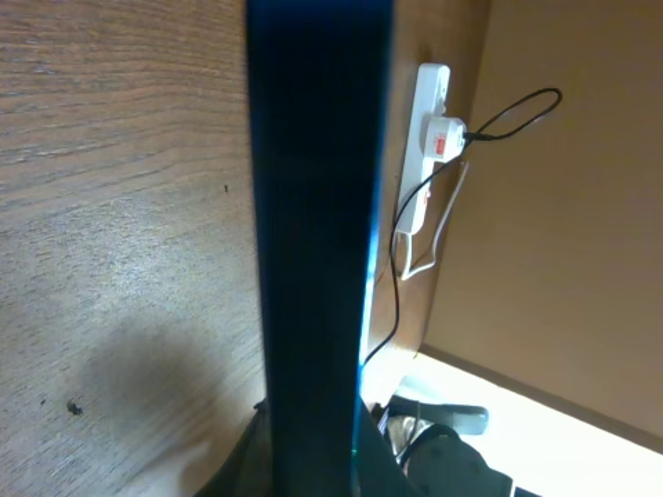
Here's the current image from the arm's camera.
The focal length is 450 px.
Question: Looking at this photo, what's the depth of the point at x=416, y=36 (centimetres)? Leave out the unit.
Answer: 48.5

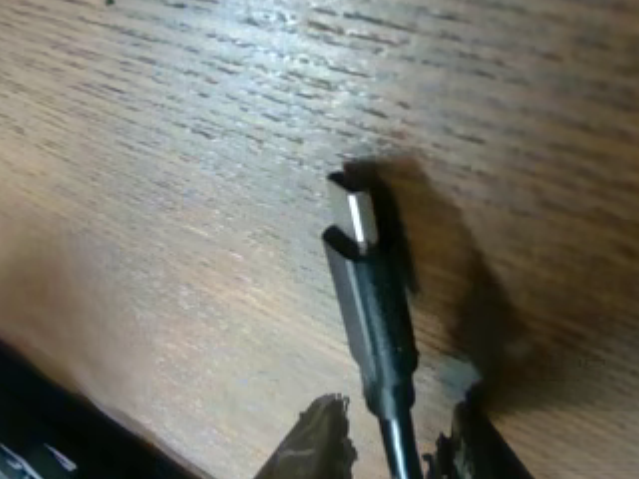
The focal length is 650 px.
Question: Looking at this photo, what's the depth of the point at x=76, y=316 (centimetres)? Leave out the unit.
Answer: 20.1

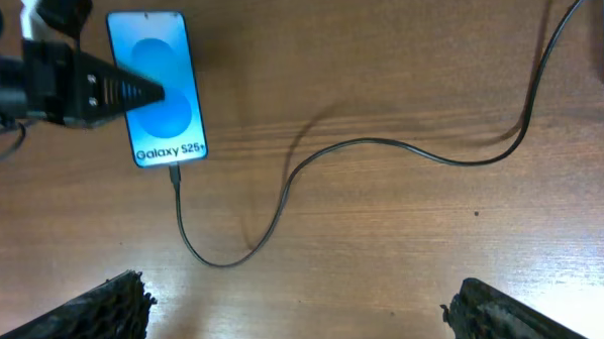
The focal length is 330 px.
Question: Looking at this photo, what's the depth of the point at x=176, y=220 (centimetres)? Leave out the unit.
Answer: 43.2

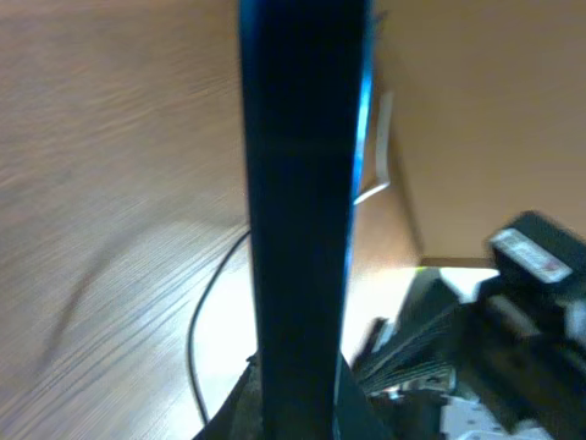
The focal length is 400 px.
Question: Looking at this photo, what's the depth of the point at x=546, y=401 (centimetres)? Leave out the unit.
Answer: 18.0

